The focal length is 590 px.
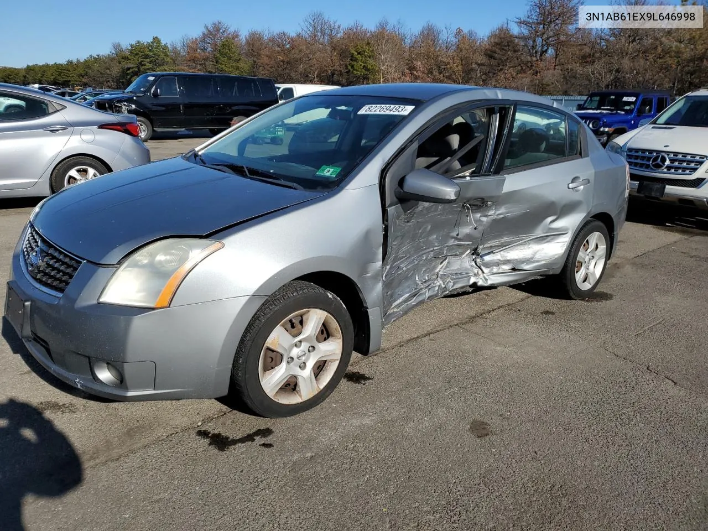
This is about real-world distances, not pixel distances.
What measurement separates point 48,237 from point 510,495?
247 centimetres

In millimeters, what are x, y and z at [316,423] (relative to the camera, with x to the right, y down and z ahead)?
(-193, 809, 3012)

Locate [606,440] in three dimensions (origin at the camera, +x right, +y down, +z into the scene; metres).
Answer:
(1.27, 0.88, 2.97)

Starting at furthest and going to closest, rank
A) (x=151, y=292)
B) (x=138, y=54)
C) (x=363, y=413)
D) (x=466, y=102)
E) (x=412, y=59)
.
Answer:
1. (x=138, y=54)
2. (x=412, y=59)
3. (x=466, y=102)
4. (x=363, y=413)
5. (x=151, y=292)

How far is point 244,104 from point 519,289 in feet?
51.3

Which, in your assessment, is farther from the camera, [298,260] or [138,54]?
[138,54]

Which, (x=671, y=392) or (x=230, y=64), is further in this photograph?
(x=230, y=64)

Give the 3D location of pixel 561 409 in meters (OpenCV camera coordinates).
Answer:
(1.14, 0.79, 3.24)

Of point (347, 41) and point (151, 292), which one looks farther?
point (347, 41)

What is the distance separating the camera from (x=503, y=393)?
3387 millimetres

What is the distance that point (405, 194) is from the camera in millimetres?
3297

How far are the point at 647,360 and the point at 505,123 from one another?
1.85 metres

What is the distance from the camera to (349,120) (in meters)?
3.76

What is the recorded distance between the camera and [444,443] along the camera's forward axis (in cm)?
288

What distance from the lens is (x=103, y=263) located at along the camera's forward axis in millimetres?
2570

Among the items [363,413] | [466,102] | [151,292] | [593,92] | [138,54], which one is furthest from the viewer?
[138,54]

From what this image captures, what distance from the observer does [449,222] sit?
12.5 feet

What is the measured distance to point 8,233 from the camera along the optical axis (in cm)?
626

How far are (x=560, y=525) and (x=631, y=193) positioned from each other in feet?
21.6

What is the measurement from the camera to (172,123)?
698 inches

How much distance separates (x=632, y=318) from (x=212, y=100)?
53.0 feet

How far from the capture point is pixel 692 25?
32.4 m

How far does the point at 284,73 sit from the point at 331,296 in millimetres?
49043
